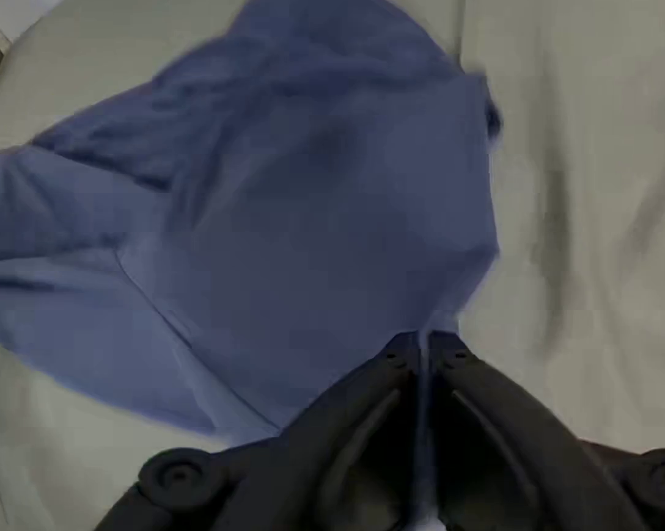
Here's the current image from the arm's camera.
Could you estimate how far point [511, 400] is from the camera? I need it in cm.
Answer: About 7.1 centimeters from the camera.
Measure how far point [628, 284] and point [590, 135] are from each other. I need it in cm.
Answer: About 9.1 centimeters apart.
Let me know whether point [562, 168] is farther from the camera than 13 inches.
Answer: No
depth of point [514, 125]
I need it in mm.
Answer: The depth is 165 millimeters.
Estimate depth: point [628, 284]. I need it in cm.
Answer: Estimated at 13.2 centimeters.
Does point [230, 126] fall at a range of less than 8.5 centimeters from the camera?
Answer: No
